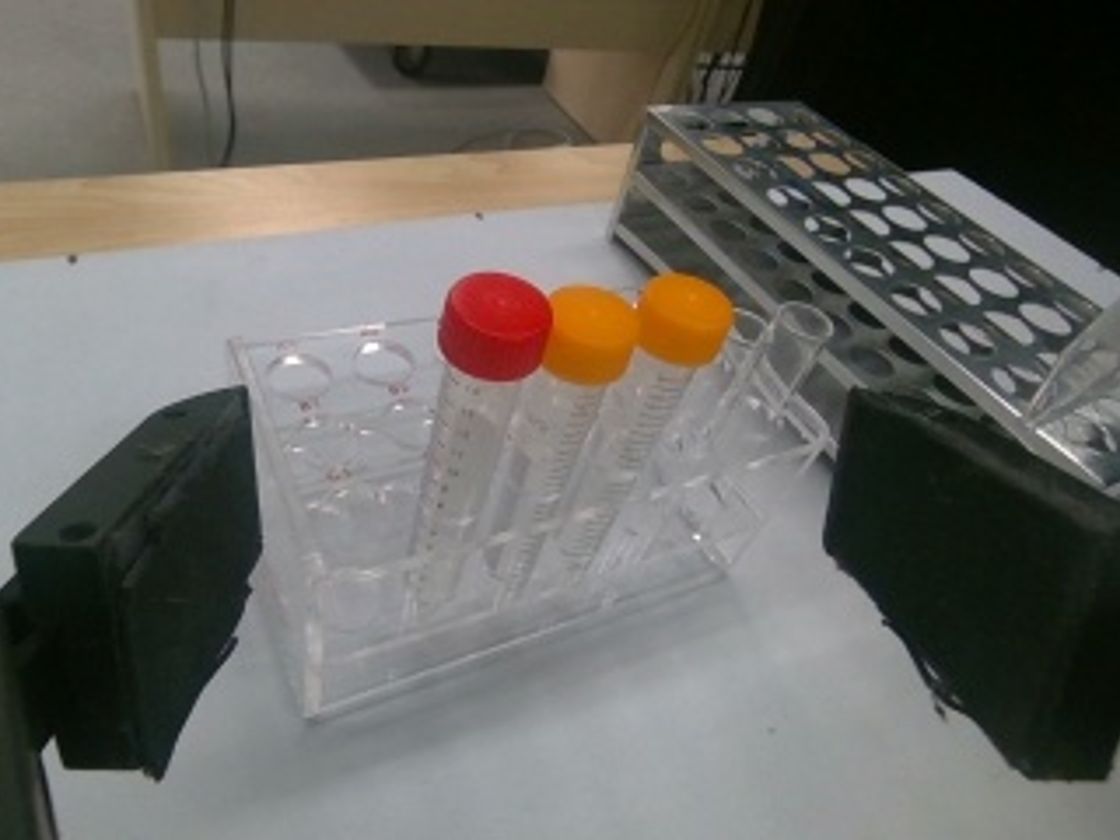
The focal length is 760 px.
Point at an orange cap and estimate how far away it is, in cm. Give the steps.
Location: (593, 341)
Endpoints: (589, 288), (589, 383)
Size in the image = 383 - 288 = 95 px
Real size: about 2.0 cm
Depth = focal length * real size / size in the image = 760 * 2.0 / 95 = 16.0 cm
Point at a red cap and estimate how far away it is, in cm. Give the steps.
Location: (498, 313)
Endpoints: (477, 377), (511, 277)
Size in the image = sqrt((511 - 477)^2 + (377 - 277)^2) = 106 px
Real size: about 2.1 cm
Depth = focal length * real size / size in the image = 760 * 2.1 / 106 = 15.1 cm
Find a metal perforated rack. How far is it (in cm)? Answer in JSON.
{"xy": [768, 201], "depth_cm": 31.2}
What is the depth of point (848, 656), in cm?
25.1
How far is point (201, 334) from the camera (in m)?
0.309
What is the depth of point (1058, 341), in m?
0.269
